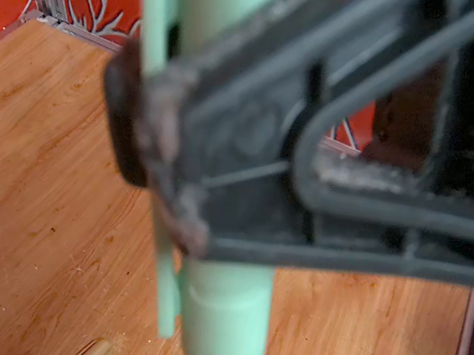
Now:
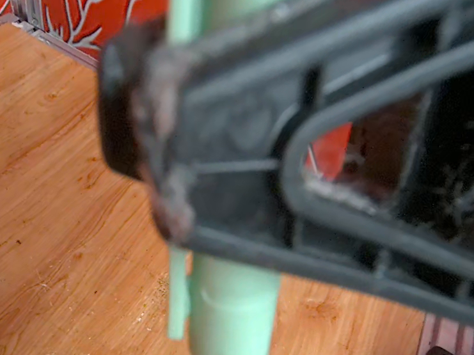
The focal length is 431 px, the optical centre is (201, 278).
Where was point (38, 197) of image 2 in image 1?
[69, 185]
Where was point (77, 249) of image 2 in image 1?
[108, 233]
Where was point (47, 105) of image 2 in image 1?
[73, 95]
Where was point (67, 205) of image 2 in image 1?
[97, 191]
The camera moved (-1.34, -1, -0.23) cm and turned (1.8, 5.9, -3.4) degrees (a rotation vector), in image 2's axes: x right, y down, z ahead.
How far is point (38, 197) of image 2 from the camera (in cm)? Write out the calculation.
In image 1: (69, 185)
Lens distortion: small, but non-square pixels can throw off triangulation
Depth ≈ 49.2 cm
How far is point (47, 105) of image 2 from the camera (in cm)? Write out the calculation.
In image 1: (73, 95)
Lens distortion: small, but non-square pixels can throw off triangulation
Depth ≈ 57.8 cm
